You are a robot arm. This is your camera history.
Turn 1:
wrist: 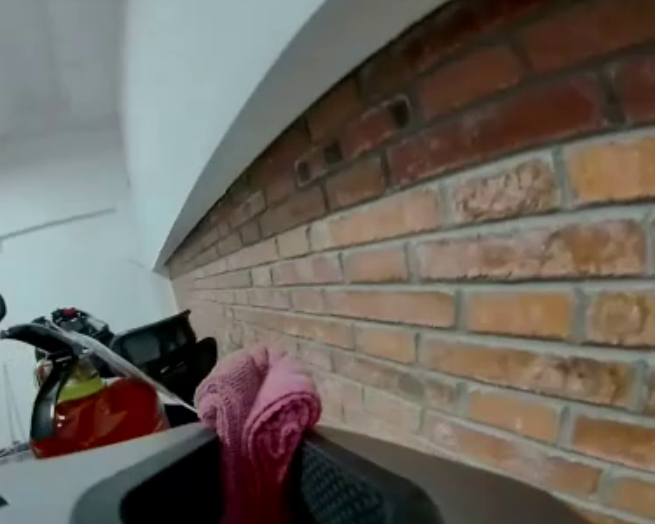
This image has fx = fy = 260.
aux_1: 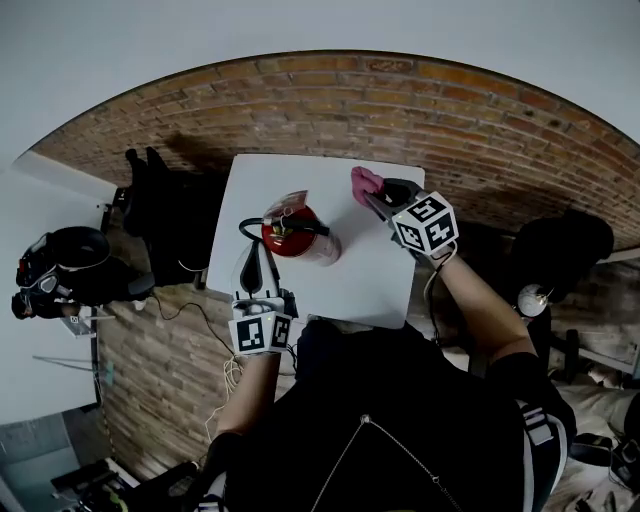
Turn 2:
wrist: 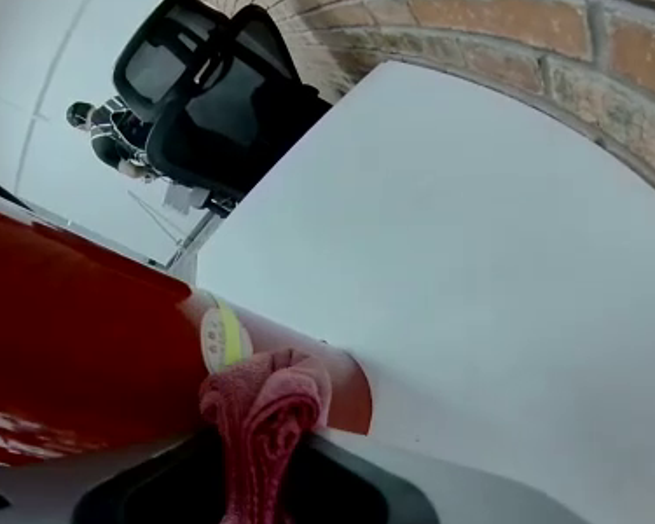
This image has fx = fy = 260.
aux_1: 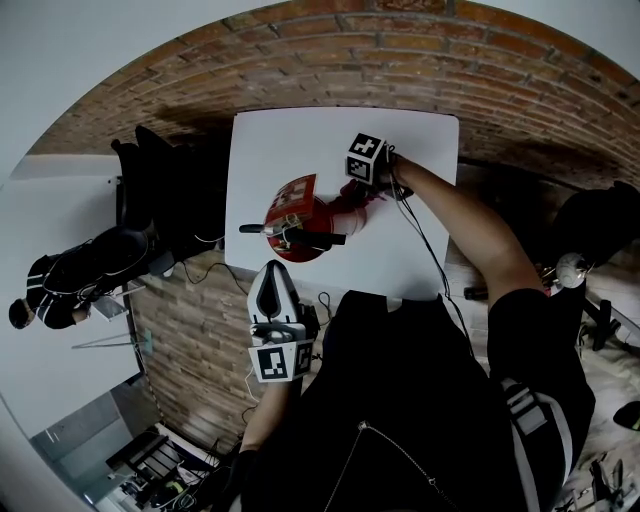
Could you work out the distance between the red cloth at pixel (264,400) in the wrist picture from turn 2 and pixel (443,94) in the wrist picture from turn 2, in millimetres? 407
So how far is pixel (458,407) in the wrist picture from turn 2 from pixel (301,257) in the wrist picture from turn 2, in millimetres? 255
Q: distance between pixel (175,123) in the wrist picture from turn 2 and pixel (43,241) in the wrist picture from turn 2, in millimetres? 617
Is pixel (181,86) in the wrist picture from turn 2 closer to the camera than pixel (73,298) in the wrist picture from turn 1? Yes
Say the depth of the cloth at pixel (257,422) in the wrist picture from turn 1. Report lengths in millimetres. 80
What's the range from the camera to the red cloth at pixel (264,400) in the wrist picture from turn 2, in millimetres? 85
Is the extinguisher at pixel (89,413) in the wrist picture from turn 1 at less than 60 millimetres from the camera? No
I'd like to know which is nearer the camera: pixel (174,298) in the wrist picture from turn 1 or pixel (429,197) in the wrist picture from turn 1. pixel (429,197) in the wrist picture from turn 1
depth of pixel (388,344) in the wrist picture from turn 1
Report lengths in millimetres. 383
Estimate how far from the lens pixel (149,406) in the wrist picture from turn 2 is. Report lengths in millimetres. 78
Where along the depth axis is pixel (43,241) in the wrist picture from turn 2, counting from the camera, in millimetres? 68
